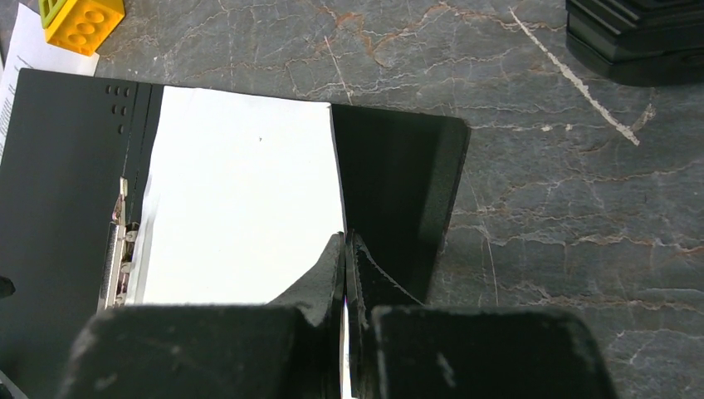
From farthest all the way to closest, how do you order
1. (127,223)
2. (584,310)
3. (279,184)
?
(127,223) → (279,184) → (584,310)

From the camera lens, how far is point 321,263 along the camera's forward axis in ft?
0.351

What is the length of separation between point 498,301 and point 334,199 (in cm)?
8.6

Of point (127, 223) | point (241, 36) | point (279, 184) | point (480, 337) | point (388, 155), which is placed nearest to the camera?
point (480, 337)

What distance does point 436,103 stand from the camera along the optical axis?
0.154 m

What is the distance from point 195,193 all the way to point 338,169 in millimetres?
111

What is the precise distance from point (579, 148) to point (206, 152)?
0.666ft

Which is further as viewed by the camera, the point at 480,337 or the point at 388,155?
the point at 388,155

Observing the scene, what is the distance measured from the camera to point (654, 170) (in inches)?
4.56

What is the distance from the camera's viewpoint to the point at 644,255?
0.381 feet

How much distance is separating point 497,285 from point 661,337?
50 mm

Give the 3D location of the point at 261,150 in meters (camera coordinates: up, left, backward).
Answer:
(0.029, 0.051, -0.206)

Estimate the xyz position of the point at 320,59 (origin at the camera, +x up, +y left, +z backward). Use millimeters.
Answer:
(74, 15, -187)

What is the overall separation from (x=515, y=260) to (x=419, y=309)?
0.117m

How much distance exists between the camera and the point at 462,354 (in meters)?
0.031

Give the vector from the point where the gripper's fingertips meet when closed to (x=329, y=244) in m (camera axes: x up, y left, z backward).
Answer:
(0.001, 0.006, 0.022)

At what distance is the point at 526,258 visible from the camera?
13.4 centimetres

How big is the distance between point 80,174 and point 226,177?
19.0 cm

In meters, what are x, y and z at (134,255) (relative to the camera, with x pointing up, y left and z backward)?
(-0.041, 0.160, -0.264)

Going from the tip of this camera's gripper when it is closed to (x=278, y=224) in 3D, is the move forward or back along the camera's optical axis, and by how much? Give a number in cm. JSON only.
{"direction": "forward", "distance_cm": 4.7}

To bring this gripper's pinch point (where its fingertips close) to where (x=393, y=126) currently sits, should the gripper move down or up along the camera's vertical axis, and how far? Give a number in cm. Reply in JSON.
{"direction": "up", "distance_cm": 5.0}

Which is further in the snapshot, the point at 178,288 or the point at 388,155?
the point at 178,288

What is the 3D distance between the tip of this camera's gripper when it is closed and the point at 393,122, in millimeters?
58

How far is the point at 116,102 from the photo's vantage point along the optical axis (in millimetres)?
289

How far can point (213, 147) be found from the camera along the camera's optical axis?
227 millimetres

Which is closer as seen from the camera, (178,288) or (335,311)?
(335,311)

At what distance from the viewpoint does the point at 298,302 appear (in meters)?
0.077
